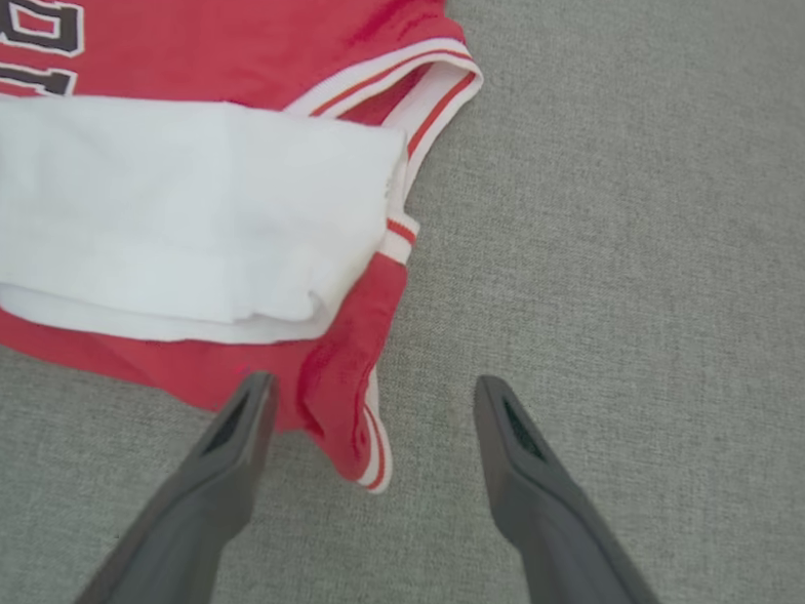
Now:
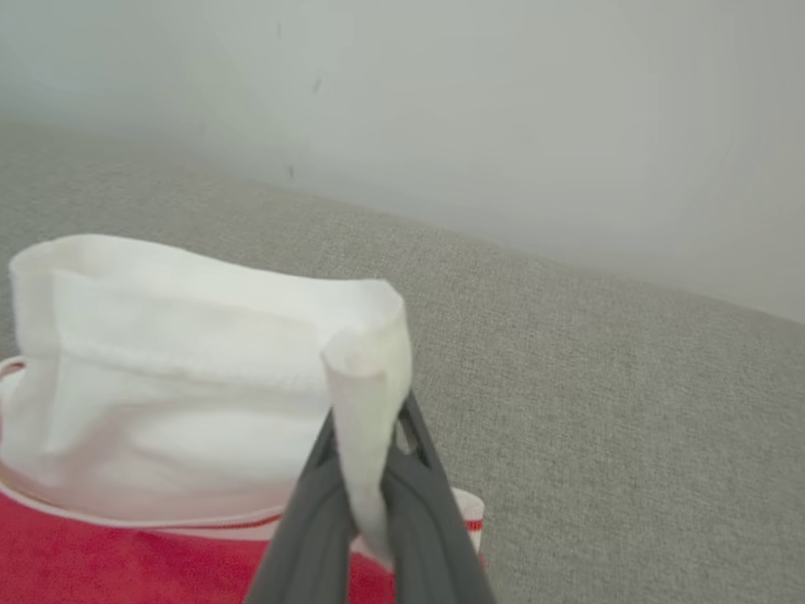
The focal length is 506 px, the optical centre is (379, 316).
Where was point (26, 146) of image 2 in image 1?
out of view
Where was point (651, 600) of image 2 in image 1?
[575, 78]
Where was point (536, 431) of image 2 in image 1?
out of view
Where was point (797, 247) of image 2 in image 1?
out of view
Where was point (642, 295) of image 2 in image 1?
out of view
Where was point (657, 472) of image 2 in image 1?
[584, 3]
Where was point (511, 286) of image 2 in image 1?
out of view
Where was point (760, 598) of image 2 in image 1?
[666, 84]
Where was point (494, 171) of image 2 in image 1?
out of view
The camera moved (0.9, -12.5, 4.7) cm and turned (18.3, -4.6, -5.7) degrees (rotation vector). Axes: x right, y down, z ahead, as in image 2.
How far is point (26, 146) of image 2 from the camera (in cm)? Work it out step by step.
In image 1: out of view, so can't triangulate
Depth by eye ≈ 32.2 cm
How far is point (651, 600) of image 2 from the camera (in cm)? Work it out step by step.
In image 1: (575, 78)
Lens distortion: small
Without the rotation = (575, 78) rotated by (-18.3, 4.6, 5.7) degrees = (618, 271)
Shift in y = 271 - 600 = -329 px
Pixels from centre = 271 - 316 = -45 px
Depth = (focal length · move down - pixels from centre · move ahead) / shift = (506 · (-12.5) - (-45) · 4.7) / (-329) = (-6325 - (-211.5)) / (-329) = -6113.5 / (-329) = 18.6 cm
